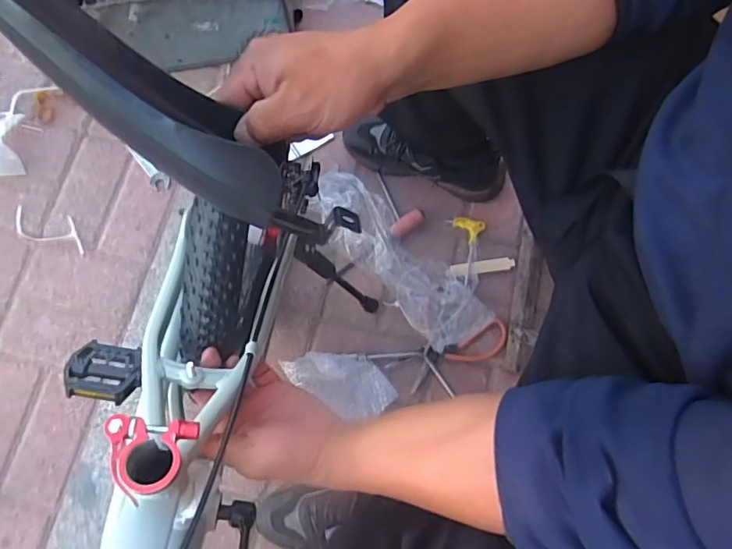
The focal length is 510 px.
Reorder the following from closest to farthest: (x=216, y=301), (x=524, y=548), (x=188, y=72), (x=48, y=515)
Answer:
1. (x=524, y=548)
2. (x=216, y=301)
3. (x=48, y=515)
4. (x=188, y=72)

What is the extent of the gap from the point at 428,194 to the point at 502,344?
0.933ft

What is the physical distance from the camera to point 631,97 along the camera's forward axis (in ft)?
1.434

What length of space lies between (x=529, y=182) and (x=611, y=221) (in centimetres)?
10.7

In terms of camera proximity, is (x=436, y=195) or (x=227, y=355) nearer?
(x=227, y=355)

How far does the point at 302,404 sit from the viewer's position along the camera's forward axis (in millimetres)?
485

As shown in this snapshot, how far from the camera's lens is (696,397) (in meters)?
0.295

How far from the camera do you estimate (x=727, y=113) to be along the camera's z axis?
1.077 feet

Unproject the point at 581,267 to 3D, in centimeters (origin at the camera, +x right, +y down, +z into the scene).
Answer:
(19.0, -0.6, 45.2)

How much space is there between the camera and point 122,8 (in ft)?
2.569

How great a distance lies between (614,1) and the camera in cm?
37.1

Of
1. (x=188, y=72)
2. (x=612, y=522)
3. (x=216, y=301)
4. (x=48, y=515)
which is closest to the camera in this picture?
(x=612, y=522)

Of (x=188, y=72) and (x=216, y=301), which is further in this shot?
(x=188, y=72)

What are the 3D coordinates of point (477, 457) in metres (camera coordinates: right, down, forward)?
(0.081, 0.133, 0.371)

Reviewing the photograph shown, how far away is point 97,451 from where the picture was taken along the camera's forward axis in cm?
80.3

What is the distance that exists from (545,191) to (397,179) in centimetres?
44.0

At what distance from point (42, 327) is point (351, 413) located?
1.720 feet

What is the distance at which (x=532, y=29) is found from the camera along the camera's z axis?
36.1 centimetres

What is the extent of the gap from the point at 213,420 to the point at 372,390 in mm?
406

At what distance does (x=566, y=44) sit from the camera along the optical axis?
0.383m

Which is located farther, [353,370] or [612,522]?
[353,370]

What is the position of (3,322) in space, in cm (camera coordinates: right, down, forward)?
(-59.6, 7.9, 84.2)

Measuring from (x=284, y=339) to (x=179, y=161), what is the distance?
559mm
